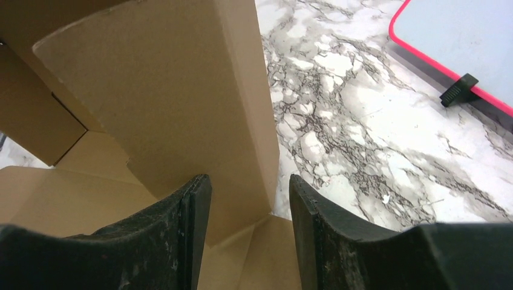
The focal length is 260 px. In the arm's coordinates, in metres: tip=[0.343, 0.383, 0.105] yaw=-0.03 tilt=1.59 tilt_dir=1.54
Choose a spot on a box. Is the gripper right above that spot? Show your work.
Box: at (136, 99)
Spot straight below the gripper: (264, 238)
Offset right in the image ~ -0.037 m
Offset up in the image ~ 0.000 m
Image right, in the arm's axes = (cos(yaw), sin(yaw)) = (cos(-0.03), sin(-0.03)) = (1.000, -0.030)
Image up, in the arm's axes = (-sin(yaw), cos(yaw)) = (0.030, 1.000)
Move = offset right * image right + offset up * image up = -0.037 * (1.000, -0.030) + 0.000 * (0.030, 1.000) = (-0.037, 0.001) m
New position = tip + move = (0.343, 0.383) + (-0.037, 0.001) = (0.306, 0.384) m
Distance to move = sqrt((-0.037)**2 + 0.001**2) = 0.037 m
Lined up (within 0.02 m)? 0.037 >= 0.02, so no
